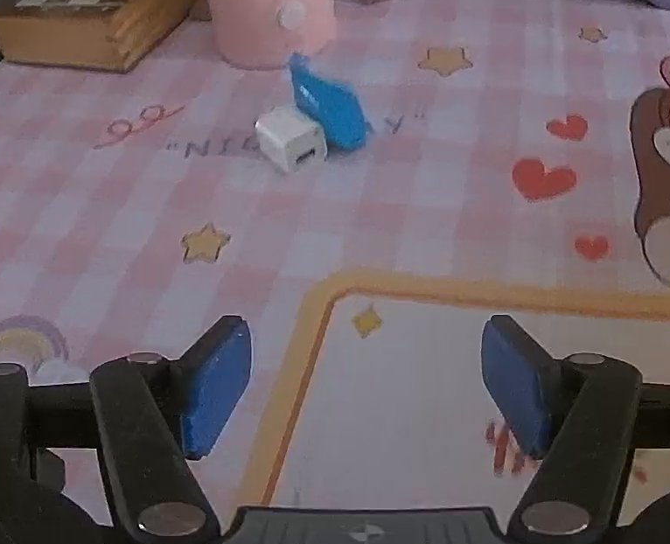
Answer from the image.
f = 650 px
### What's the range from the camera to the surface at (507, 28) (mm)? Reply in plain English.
In this image, the depth of the surface at (507, 28) is roughly 423 mm.

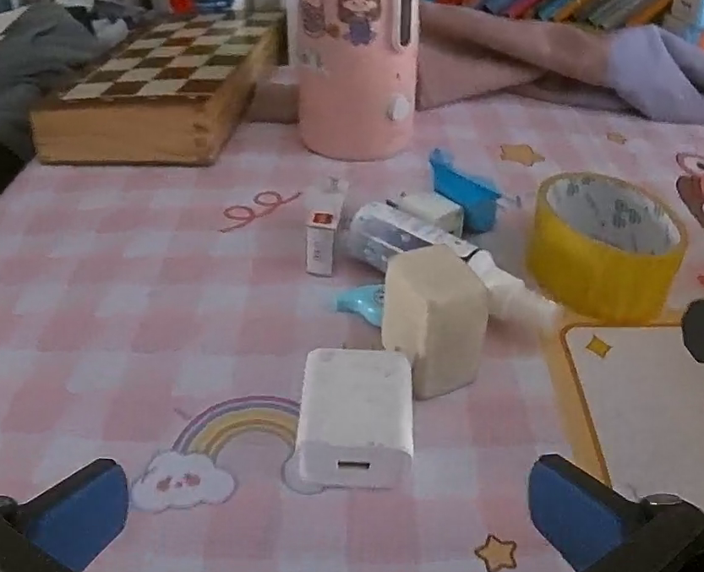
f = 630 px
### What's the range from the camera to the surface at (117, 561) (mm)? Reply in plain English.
In this image, the depth of the surface at (117, 561) is roughly 206 mm.

